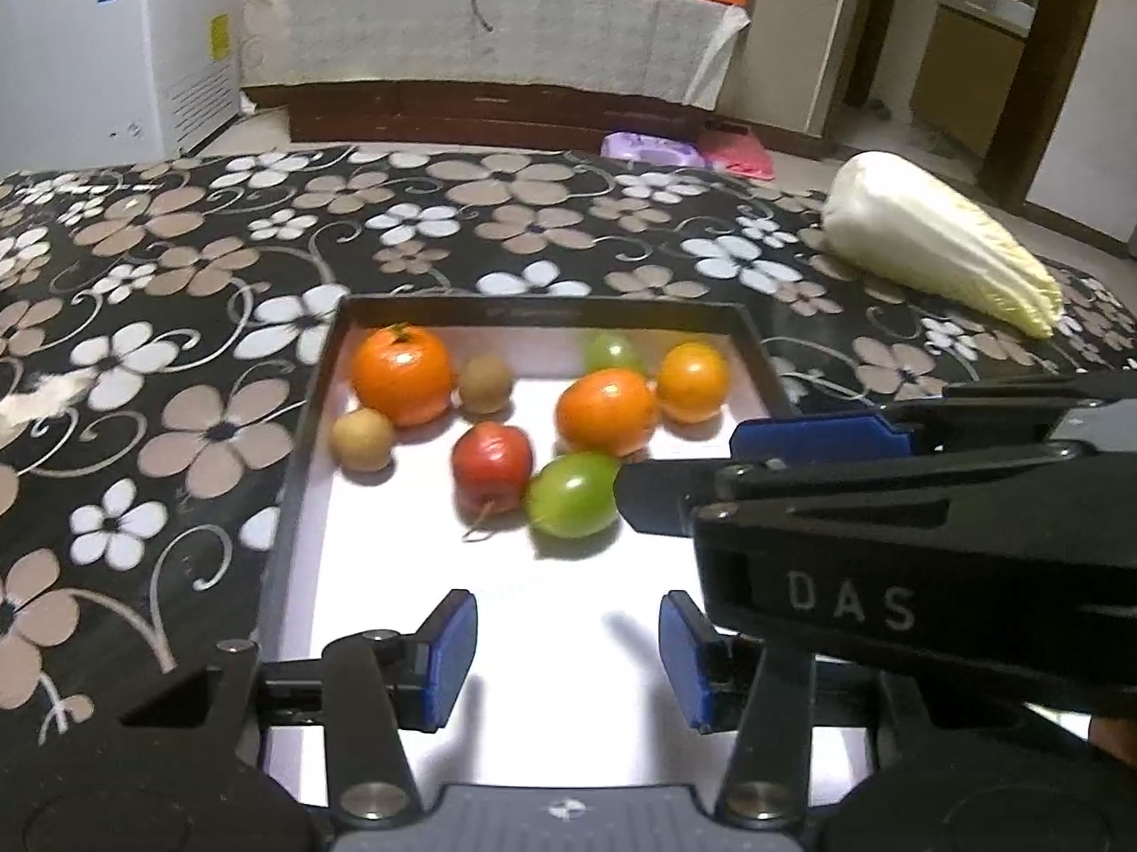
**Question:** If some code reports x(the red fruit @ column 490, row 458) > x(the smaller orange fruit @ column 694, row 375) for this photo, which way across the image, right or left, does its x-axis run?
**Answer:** left

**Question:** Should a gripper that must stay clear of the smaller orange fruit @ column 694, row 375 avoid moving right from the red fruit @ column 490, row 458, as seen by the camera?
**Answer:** yes

